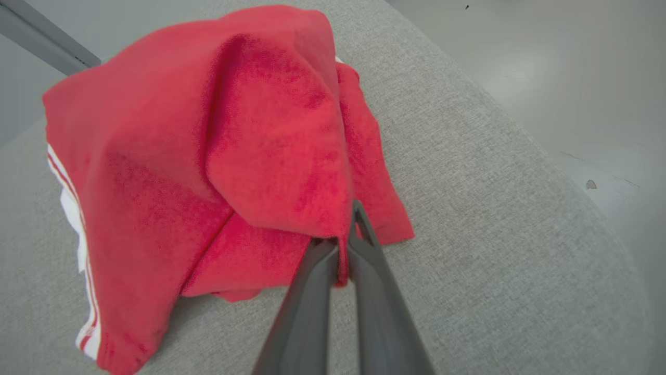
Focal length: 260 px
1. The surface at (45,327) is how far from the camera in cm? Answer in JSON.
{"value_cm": 14.1}
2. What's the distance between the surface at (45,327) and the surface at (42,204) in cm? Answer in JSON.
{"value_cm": 8.1}
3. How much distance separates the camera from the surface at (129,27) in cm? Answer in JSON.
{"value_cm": 21.3}
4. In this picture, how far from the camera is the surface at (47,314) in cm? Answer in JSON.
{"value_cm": 14.3}
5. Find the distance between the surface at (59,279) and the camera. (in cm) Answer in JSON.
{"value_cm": 14.9}
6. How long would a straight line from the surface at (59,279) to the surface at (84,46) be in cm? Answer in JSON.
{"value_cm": 20.9}
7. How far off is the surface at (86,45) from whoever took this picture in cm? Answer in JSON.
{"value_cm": 22.5}
